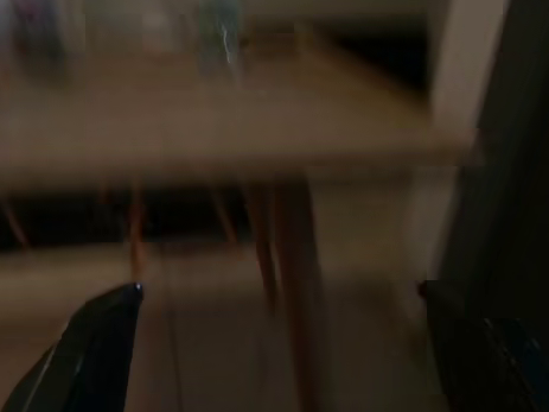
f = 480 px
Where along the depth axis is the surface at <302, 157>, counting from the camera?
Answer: approximately 35.9 centimeters
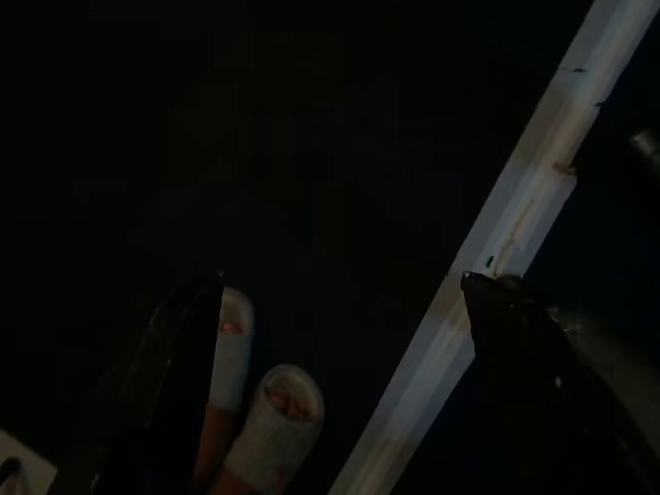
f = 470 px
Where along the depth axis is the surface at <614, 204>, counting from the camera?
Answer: approximately 51.9 centimeters
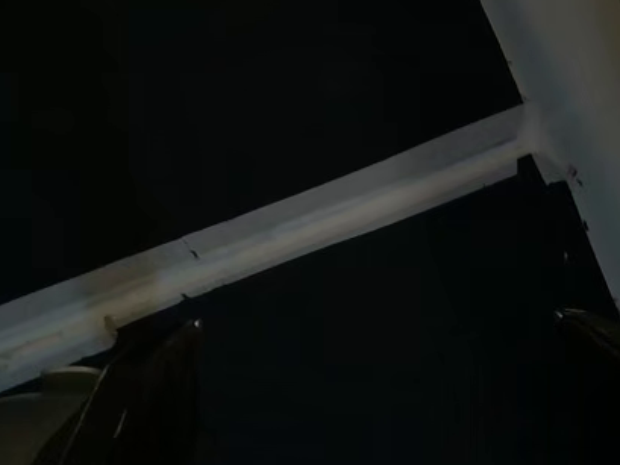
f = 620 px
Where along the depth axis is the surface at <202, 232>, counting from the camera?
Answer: approximately 58.8 centimeters
